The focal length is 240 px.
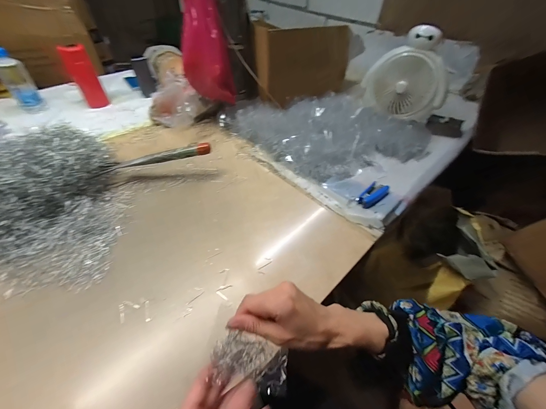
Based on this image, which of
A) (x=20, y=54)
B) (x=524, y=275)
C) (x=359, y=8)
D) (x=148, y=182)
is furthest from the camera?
(x=359, y=8)

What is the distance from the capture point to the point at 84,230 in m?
0.46

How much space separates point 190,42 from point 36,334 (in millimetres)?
662

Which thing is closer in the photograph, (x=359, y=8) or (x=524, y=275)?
(x=524, y=275)

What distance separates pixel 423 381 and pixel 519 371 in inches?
3.45

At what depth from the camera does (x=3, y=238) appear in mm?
415

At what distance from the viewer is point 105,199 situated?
0.52 m

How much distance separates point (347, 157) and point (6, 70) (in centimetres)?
99.8

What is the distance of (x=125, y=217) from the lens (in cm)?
49.9

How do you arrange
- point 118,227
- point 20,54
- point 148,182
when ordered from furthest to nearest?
point 20,54
point 148,182
point 118,227

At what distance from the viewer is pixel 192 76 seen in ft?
2.16

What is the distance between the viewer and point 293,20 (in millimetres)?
1747

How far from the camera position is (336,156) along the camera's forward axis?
0.66 m

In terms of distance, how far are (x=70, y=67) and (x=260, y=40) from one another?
1.904 feet

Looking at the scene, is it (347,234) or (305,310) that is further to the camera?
(347,234)

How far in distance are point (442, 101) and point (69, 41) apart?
1.80 meters

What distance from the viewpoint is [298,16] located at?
1711 millimetres

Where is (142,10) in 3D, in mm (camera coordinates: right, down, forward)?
(-1159, -1729, 2126)

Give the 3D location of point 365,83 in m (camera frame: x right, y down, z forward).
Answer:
(0.318, -0.418, 0.824)

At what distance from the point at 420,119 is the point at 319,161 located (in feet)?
1.35

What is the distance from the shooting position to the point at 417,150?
701mm

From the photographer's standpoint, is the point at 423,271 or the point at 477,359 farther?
the point at 423,271

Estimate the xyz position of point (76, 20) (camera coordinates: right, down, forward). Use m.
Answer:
(-1.046, -0.982, 1.274)
